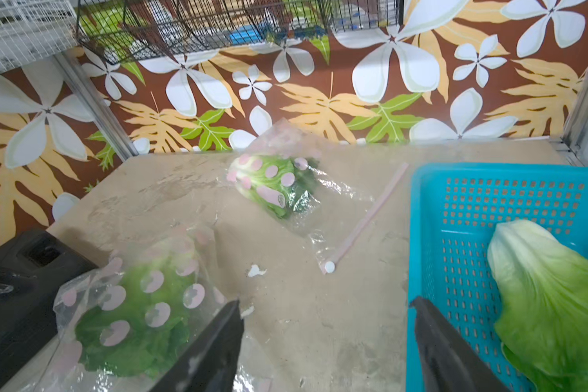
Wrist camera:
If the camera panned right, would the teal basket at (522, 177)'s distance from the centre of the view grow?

no

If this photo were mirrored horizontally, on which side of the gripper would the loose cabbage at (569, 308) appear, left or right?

left

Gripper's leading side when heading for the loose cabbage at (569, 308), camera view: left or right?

right

